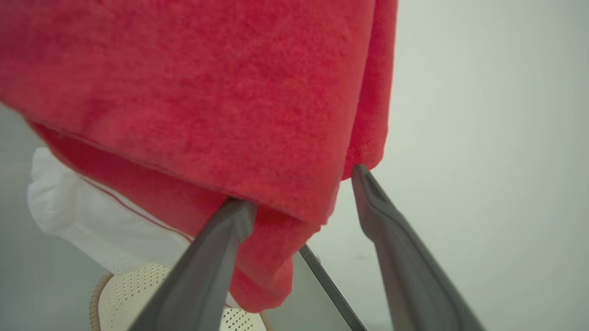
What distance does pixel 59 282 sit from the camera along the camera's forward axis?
426 millimetres

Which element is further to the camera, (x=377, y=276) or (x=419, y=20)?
(x=377, y=276)

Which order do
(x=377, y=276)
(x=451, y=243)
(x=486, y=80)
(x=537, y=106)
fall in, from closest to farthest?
(x=537, y=106) < (x=486, y=80) < (x=451, y=243) < (x=377, y=276)

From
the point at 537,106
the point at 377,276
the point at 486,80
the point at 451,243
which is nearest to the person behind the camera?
the point at 537,106

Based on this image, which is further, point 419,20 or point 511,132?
point 419,20

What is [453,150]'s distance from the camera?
0.416 m

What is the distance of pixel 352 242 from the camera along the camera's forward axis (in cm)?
58.6

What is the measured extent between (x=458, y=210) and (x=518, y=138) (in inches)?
5.96

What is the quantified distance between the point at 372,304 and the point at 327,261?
0.154 meters

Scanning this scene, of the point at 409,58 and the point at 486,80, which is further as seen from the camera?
the point at 409,58

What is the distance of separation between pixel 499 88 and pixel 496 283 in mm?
330

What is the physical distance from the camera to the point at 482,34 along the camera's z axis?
1.207ft

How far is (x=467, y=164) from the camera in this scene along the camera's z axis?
1.319 feet

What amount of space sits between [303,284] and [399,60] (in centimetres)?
64.6

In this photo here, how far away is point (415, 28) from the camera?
1.467ft

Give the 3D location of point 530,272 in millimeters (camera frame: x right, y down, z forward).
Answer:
(374, 171, 342)

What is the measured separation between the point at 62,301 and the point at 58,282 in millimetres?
42

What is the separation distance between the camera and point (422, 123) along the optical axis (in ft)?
1.488

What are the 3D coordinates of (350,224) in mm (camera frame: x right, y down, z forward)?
(144, 154, 587)

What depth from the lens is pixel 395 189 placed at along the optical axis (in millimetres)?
498

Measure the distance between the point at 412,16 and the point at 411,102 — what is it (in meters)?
0.173

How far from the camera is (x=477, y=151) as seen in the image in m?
0.389

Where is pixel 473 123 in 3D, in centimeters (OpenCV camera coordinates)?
(31.2, -7.2, 39.1)
